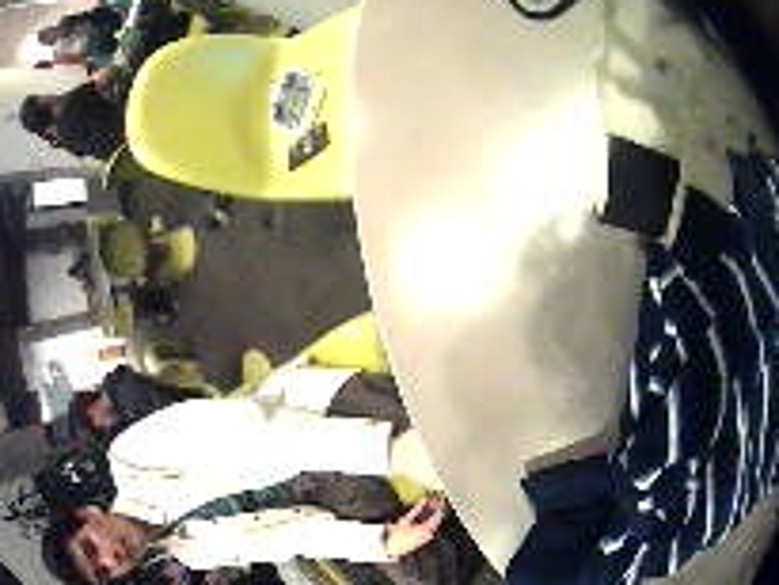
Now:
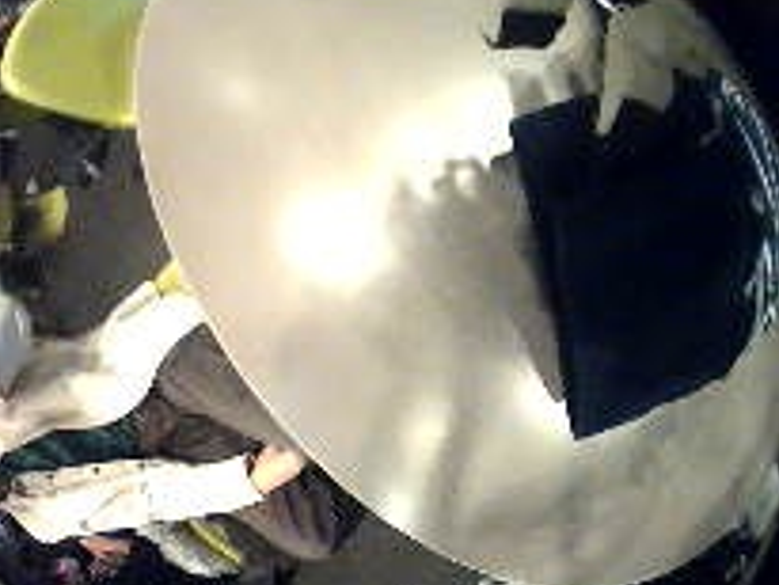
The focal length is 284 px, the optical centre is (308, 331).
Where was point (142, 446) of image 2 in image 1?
[299, 497]
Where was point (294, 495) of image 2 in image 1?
[423, 555]
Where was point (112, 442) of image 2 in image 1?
[274, 496]
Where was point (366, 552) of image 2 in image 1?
out of view
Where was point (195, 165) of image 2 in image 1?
[450, 382]
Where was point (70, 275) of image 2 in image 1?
[198, 305]
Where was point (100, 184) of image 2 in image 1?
[229, 228]
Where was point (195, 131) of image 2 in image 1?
[452, 353]
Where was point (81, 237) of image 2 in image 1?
[210, 273]
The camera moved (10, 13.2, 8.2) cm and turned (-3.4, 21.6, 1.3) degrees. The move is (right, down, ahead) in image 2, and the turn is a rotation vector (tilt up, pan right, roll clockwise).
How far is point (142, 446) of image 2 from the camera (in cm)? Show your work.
Same point in image 1: (299, 497)
Lens distortion: too large to triangulate
Depth ≈ 56.0 cm
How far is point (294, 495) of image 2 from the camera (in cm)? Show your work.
Same point in image 1: (423, 555)
Lens distortion: too large to triangulate
Depth ≈ 51.5 cm
